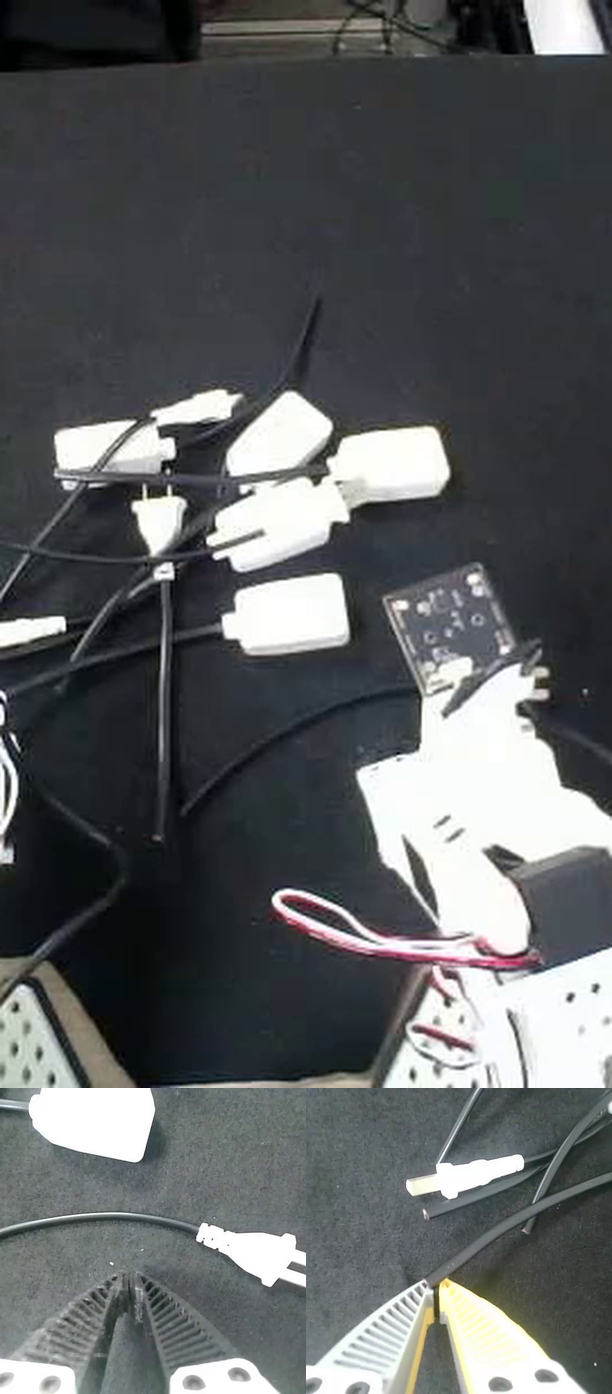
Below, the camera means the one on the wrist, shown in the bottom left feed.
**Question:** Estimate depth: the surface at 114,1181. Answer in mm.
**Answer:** around 134mm

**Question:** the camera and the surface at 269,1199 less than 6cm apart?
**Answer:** no

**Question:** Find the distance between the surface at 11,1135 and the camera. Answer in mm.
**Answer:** around 136mm

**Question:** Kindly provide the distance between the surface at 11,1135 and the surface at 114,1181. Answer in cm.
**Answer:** around 5.4cm

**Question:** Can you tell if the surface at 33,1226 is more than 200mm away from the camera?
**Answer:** no

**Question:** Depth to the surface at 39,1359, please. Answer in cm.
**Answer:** around 8.0cm

